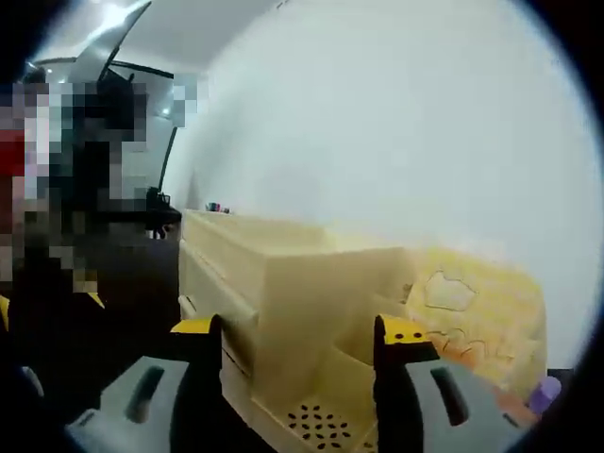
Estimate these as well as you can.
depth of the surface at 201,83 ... 1.42 m
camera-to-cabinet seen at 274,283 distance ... 0.08 m
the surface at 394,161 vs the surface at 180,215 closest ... the surface at 394,161
